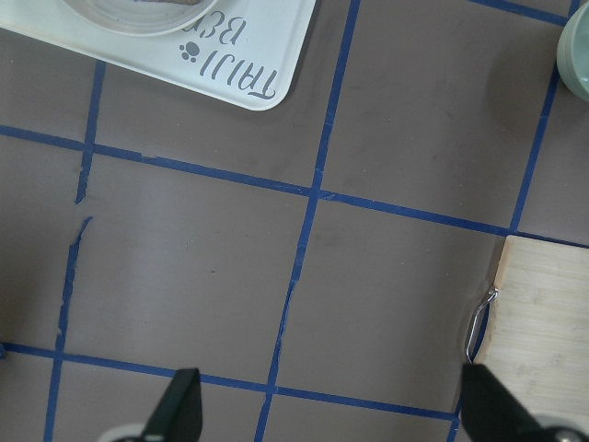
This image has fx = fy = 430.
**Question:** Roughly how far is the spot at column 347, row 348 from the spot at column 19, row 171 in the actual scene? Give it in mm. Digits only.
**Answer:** 411

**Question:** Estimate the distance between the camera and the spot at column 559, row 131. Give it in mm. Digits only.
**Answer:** 487

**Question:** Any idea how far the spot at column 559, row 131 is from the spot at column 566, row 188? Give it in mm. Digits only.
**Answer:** 68

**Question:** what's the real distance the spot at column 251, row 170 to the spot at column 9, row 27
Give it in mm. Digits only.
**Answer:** 279

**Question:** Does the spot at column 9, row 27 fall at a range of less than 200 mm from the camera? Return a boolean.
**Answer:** False

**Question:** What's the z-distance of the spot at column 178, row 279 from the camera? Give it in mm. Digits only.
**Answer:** 479

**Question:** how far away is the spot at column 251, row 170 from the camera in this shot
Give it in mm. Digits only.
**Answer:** 467

